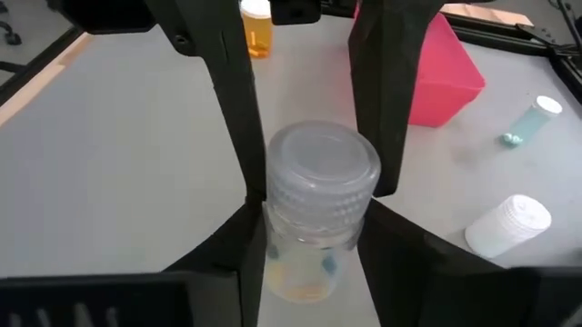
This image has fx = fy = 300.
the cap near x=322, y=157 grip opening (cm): 3
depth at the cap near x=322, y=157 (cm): 9
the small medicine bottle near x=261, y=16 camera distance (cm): 36
